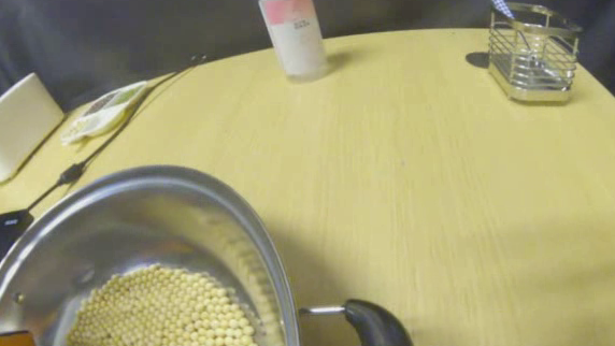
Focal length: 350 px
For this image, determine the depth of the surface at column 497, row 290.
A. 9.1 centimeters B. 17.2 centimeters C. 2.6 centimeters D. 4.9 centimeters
B. 17.2 centimeters
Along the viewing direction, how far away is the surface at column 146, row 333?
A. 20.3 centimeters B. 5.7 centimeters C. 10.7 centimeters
A. 20.3 centimeters
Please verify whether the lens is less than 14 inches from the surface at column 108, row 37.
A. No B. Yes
A. No
